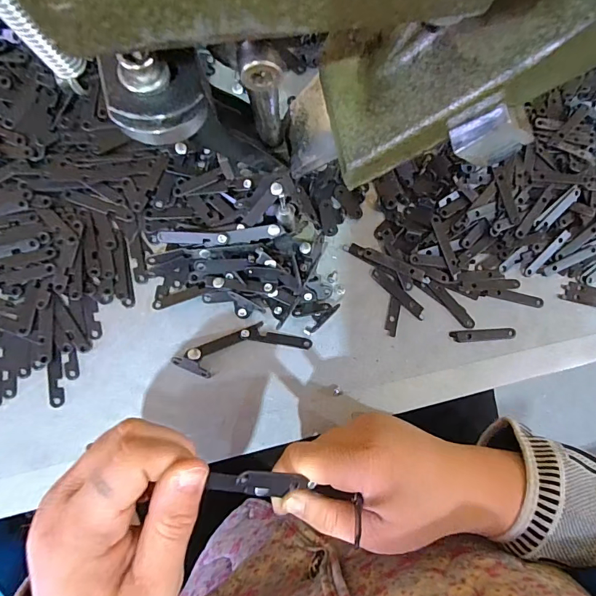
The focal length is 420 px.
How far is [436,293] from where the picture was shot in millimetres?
319

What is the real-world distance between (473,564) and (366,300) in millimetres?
189

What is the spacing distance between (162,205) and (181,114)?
22.1 cm

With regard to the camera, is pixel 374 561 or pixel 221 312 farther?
pixel 221 312

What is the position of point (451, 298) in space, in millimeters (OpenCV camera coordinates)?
(124, 1, 318)

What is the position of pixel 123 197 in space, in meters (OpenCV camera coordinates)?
(-0.120, -0.071, 0.341)

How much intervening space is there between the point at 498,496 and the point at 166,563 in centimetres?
17.8

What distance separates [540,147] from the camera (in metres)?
0.329

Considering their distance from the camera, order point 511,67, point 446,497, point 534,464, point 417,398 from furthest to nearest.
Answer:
1. point 417,398
2. point 534,464
3. point 446,497
4. point 511,67

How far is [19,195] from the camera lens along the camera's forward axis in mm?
343

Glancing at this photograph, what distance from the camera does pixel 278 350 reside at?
0.319m

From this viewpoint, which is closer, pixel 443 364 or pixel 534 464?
pixel 534 464

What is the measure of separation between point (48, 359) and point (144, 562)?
0.595 feet

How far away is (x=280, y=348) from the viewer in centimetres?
31.9

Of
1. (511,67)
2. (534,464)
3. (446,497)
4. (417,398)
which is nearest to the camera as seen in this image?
(511,67)

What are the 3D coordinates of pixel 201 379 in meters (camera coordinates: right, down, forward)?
(-0.064, 0.060, 0.315)

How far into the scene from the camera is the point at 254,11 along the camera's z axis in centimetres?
9.1

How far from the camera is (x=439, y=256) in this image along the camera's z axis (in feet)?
1.049

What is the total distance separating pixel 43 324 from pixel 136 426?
0.154 m

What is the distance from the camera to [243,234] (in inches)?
12.25

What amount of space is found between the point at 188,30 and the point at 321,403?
256 millimetres

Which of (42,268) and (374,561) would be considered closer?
(374,561)

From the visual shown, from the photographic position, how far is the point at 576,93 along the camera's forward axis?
1.107 ft
